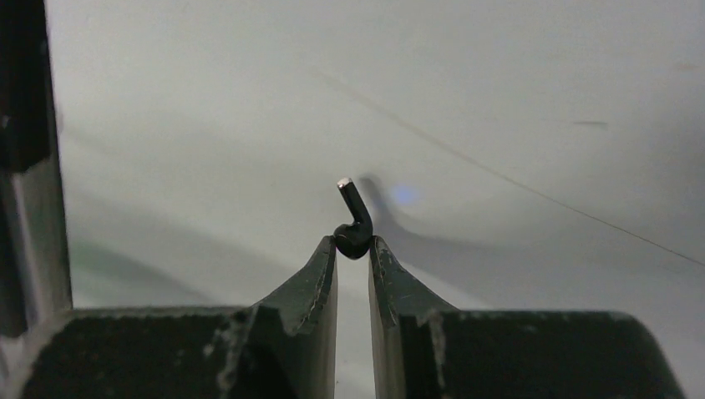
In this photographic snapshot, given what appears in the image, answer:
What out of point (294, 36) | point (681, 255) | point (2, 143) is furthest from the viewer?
point (2, 143)

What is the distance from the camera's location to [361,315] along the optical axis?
0.638ft

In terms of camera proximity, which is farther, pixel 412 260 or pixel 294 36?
pixel 412 260

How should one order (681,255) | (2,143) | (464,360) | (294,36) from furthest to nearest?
(2,143), (681,255), (294,36), (464,360)

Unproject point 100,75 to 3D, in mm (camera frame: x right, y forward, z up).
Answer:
(-98, 139, 48)

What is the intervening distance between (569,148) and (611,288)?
7.5 cm

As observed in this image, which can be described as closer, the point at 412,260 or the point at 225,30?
the point at 225,30

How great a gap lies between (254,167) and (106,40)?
2.71 inches

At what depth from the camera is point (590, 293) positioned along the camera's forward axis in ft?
0.519

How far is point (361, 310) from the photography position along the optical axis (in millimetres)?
192

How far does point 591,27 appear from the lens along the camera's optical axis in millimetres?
103

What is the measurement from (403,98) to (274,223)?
83mm

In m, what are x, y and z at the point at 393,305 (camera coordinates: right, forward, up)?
(0.009, 0.077, -0.023)

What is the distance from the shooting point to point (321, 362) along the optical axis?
64 mm

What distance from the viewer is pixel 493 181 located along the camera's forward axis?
5.34 inches

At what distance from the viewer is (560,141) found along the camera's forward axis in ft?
0.403

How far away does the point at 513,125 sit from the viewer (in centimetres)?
12.2

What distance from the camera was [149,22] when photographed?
0.407 feet

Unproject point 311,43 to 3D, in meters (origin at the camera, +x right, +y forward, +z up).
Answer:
(-0.013, 0.119, 0.052)

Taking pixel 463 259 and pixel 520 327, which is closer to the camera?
pixel 520 327

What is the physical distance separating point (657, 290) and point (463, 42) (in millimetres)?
136

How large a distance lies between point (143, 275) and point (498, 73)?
0.211 metres
